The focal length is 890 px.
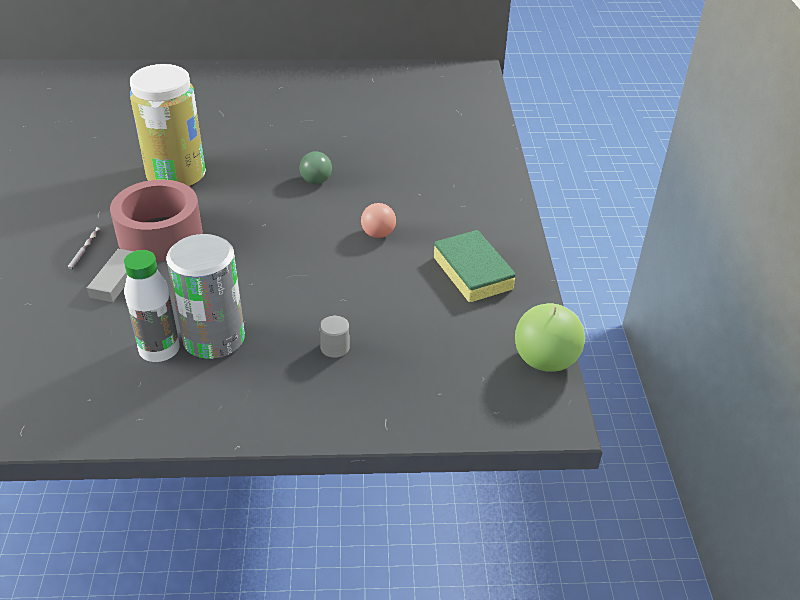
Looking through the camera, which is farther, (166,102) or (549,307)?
(166,102)

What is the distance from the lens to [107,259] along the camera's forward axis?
1.065 m

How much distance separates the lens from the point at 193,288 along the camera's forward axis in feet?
2.867

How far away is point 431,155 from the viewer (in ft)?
4.100

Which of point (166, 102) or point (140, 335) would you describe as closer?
point (140, 335)

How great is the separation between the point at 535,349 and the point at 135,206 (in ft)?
1.736

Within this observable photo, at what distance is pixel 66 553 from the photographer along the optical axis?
4.840ft

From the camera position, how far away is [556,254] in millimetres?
2093

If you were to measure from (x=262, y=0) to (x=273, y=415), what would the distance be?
0.772 metres

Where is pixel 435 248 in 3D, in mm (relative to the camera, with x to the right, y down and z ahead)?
(42, -62, 1066)

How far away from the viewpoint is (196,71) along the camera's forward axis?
1419 mm

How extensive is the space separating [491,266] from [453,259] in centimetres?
4.5

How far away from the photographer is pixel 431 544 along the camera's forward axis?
1.502 metres

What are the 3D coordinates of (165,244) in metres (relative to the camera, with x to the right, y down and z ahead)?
(-0.276, -0.065, 1.051)

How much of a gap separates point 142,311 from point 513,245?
1.495 ft

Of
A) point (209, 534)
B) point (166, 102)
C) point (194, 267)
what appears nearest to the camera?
point (194, 267)

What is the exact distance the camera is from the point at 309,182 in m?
1.180
